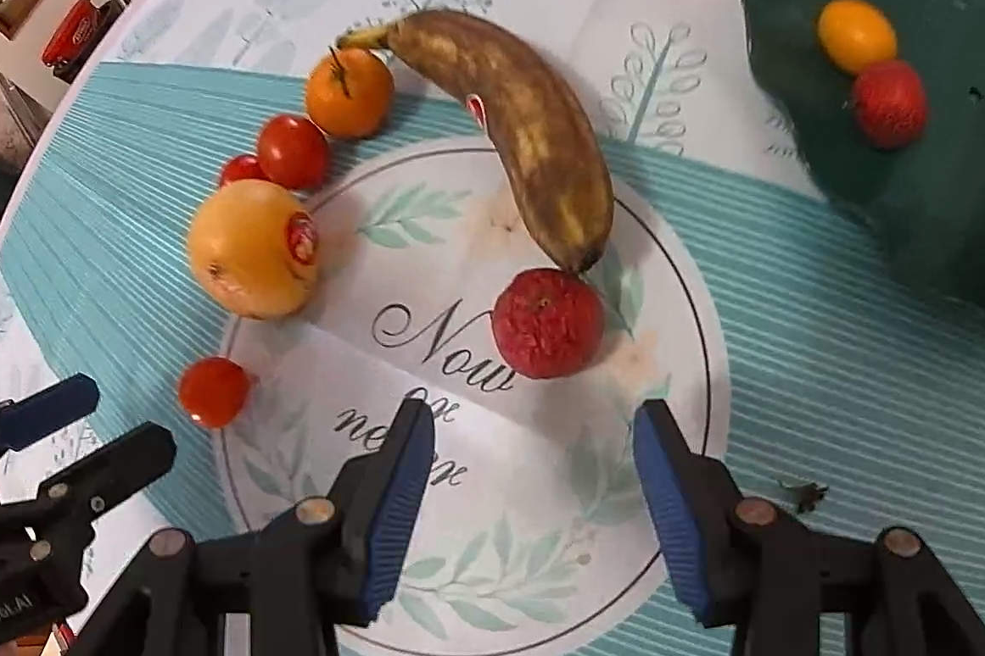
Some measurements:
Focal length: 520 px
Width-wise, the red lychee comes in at 3.4 centimetres.
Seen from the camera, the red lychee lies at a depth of 14.8 centimetres.
